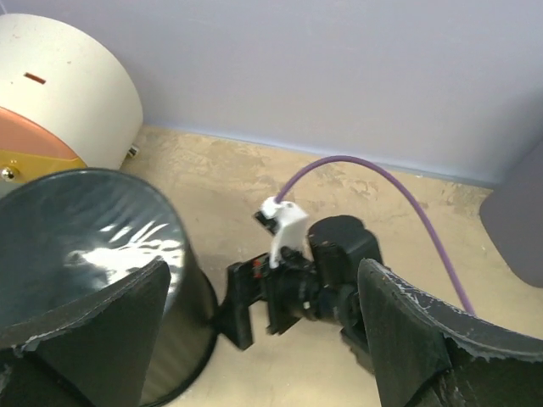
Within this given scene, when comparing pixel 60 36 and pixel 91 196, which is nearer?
pixel 91 196

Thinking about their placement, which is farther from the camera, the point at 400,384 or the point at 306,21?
the point at 306,21

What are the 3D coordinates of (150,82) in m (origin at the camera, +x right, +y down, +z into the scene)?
(-0.213, -0.213, 0.651)

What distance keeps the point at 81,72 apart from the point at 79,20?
0.451 ft

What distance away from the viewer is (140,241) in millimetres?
322

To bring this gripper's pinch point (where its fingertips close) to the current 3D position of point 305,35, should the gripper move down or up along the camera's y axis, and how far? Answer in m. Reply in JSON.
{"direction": "up", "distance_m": 0.274}

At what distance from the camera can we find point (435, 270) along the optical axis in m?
0.647

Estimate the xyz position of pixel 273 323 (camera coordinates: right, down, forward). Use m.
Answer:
(0.003, 0.141, 0.427)

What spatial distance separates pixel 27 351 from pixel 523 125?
0.767 metres

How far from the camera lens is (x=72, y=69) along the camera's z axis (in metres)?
0.479

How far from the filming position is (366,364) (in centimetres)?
33.2

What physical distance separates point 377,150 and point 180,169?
0.389m

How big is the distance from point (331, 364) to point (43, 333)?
1.772 feet

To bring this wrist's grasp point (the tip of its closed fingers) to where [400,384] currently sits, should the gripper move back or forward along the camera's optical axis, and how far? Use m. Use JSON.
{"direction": "back", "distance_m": 0.050}

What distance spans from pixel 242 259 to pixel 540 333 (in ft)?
1.737

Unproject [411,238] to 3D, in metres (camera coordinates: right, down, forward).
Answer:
(0.262, 0.066, 0.674)

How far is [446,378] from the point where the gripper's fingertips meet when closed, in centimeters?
8.4

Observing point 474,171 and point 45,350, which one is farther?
point 474,171

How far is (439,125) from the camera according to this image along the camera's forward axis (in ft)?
2.145

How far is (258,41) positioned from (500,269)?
589 mm

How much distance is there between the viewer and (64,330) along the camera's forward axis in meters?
0.077

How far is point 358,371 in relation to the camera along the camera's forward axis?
0.547 meters

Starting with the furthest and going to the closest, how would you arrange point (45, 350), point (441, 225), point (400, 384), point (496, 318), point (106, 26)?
point (441, 225) > point (496, 318) > point (106, 26) > point (400, 384) > point (45, 350)

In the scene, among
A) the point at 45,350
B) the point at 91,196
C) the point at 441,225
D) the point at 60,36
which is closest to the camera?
the point at 45,350

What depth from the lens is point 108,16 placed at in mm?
553

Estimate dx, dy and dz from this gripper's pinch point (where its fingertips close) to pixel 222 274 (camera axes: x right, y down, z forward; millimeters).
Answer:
(-77, 90, 452)

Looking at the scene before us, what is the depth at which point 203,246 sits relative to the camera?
24.44 inches
